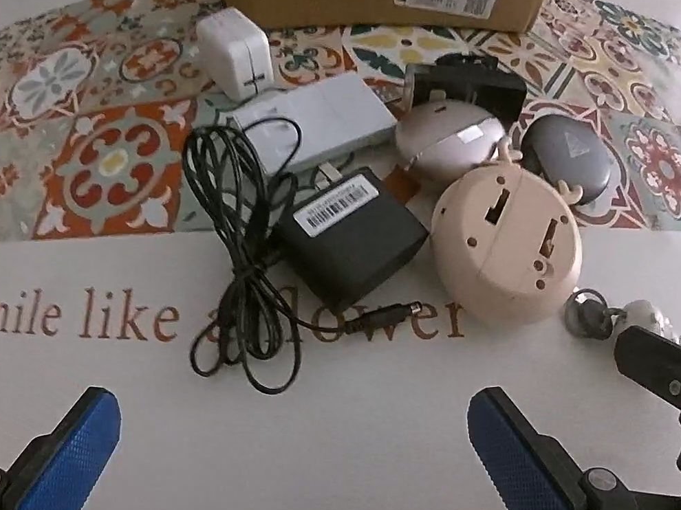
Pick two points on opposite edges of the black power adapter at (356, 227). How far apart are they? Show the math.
Actual size ≈ 5.1 cm
Edges: (299, 275), (393, 197)
Size in pixels = √((393 − 299)² + (275 − 197)²) = 122 px
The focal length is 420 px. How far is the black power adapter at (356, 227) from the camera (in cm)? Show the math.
Distance from the camera = focal length × actual size ÷ size in pixels = 420 × 5.1 ÷ 122 = 17.6 cm
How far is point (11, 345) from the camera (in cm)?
18.9
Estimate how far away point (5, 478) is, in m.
0.064
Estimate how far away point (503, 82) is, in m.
0.200
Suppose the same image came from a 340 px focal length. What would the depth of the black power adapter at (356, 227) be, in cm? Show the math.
Distance from the camera = focal length × actual size ÷ size in pixels = 340 × 5.1 ÷ 122 = 14.2 cm
